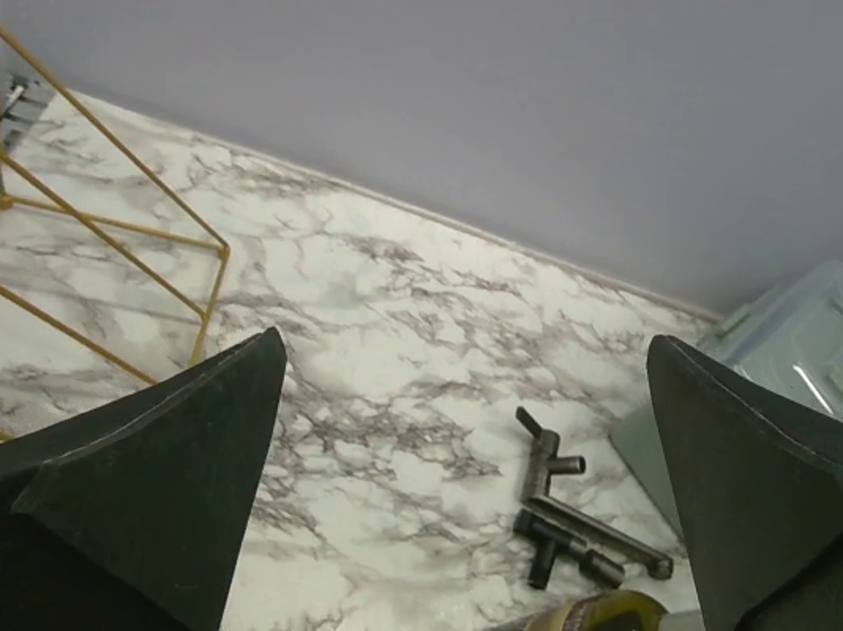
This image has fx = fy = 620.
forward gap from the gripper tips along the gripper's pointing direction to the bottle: 1 cm
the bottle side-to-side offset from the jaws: right by 10 cm
